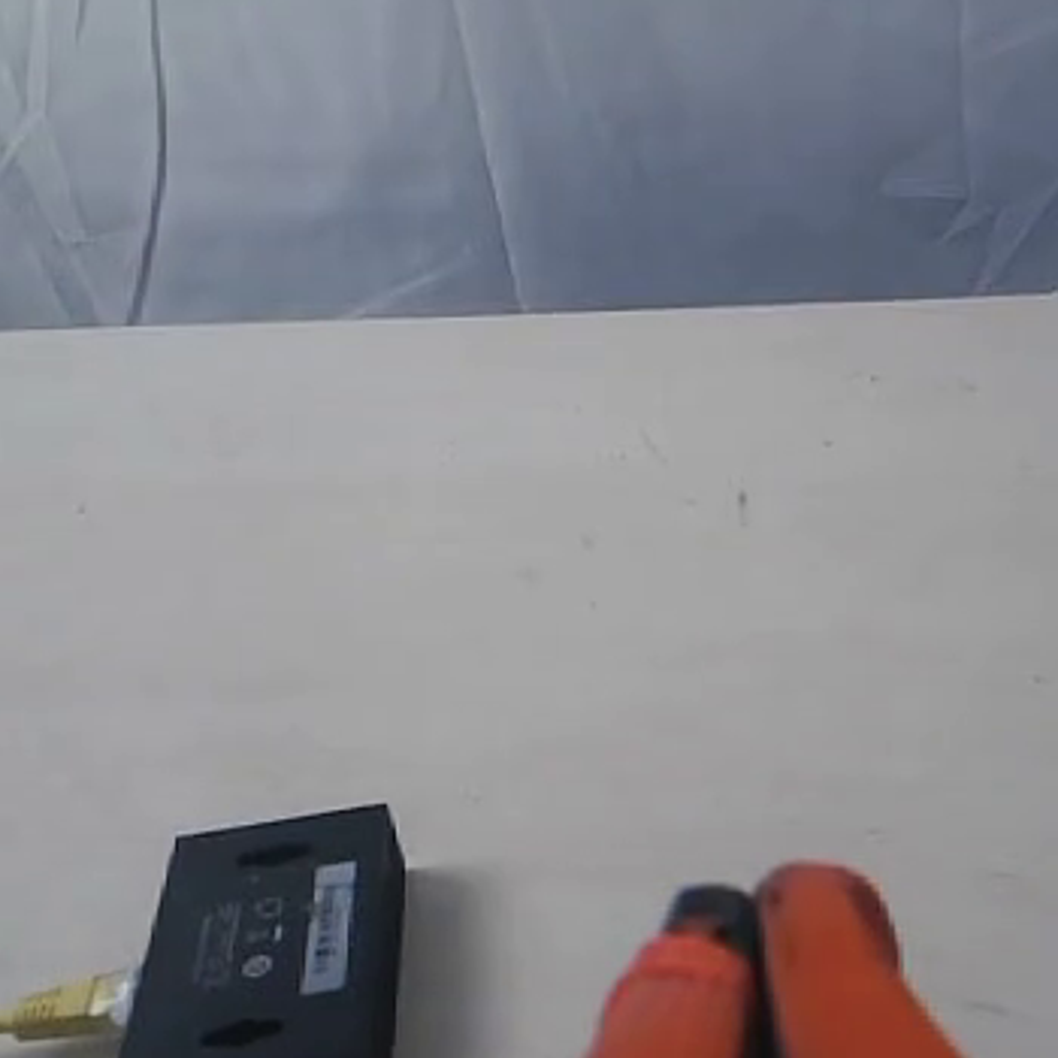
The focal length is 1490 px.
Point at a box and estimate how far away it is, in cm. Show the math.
Pixel: (270, 974)
Edge pixels: (131, 991), (397, 991)
Span in the image = 397 − 131 = 266 px
True span ≈ 5.7 cm
Distance from the camera = focal length × true span / span in the image = 1490 × 5.7 / 266 = 31.9 cm
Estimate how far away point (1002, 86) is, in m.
0.718
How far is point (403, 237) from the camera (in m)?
0.797
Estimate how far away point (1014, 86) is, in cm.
71.8
